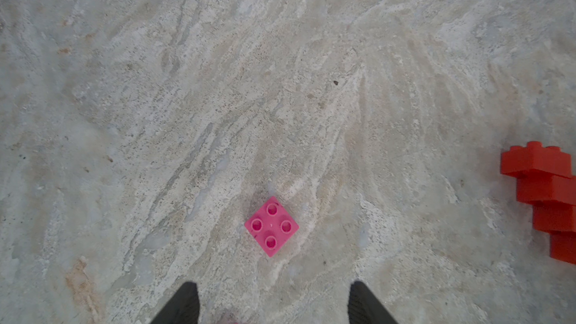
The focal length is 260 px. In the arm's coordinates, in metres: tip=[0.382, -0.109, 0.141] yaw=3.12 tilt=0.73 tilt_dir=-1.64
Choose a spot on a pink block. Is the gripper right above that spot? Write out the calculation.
Pink block: pixel (270, 225)
Going straight down, the gripper lands at: (268, 252)
Error right in the image: about 0.002 m
Error up in the image: about 0.018 m
Image right, in the arm's axes = (cos(yaw), sin(yaw)) = (cos(3.12), sin(3.12)) = (-1.000, 0.022)
Image up, in the arm's axes = (-sin(yaw), cos(yaw)) = (-0.022, -1.000)
Move = error right * image right + error up * image up = 0.002 * (-1.000, 0.022) + 0.018 * (-0.022, -1.000) = (-0.002, -0.018) m
Target = tip + move = (0.382, -0.109) + (-0.002, -0.018) = (0.380, -0.127) m
Distance to move = sqrt((-0.002)^2 + (-0.018)^2) = 0.018 m
Lined up (within 0.02 m)? 0.018 < 0.02, so yes
